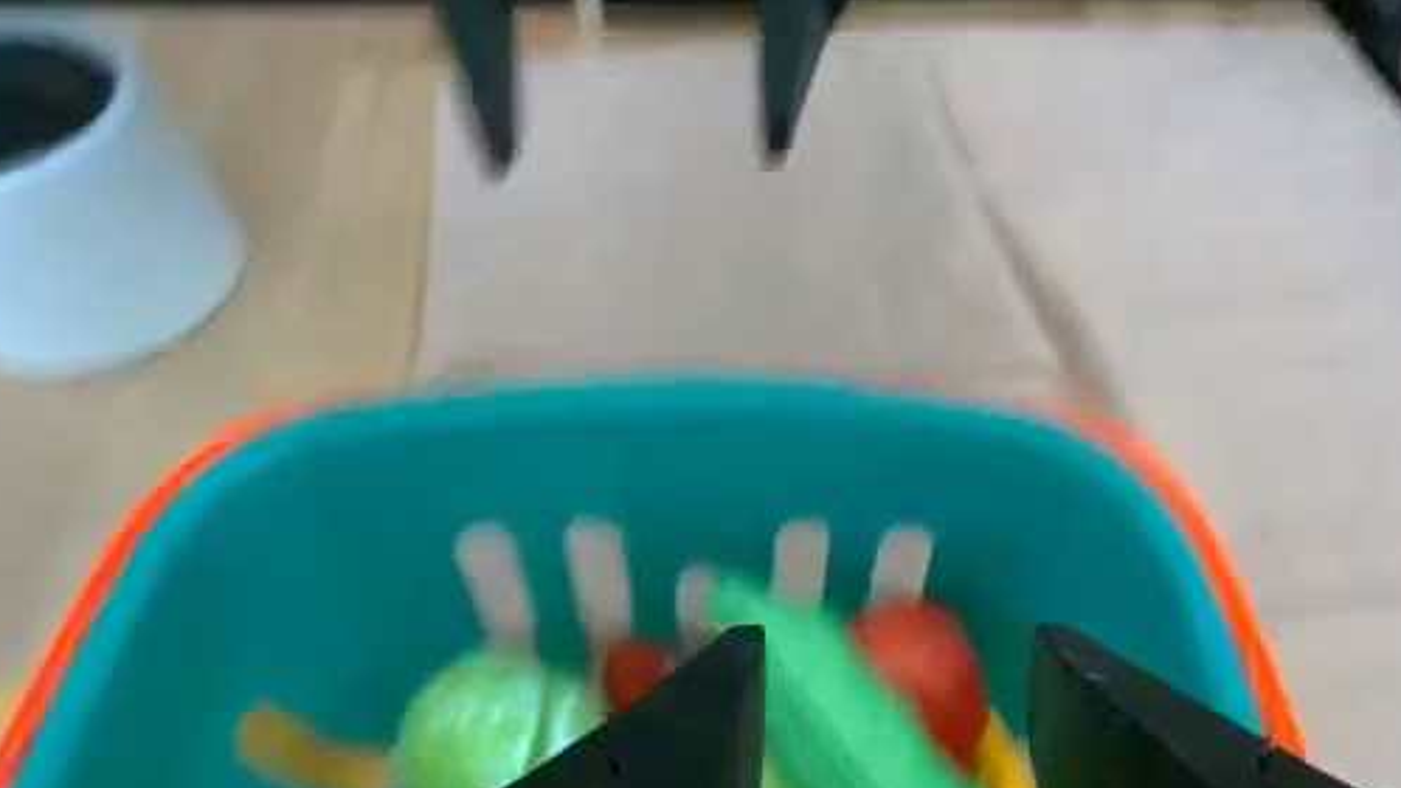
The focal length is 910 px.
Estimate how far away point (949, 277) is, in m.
0.367
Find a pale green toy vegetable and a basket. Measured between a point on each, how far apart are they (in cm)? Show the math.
Pale green toy vegetable: at (876, 780), depth ≈ 19.6 cm
Basket: at (288, 581), depth ≈ 20.3 cm
Offset in the image plane ≈ 13.8 cm
Depth offset = 20.3 - 19.6 = 0.7 cm
Total distance = √(offset in the image plane² + depth offset²) = √(13.8² + 0.7²) = 13.8 cm
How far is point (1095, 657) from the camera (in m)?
0.096
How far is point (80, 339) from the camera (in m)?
0.306
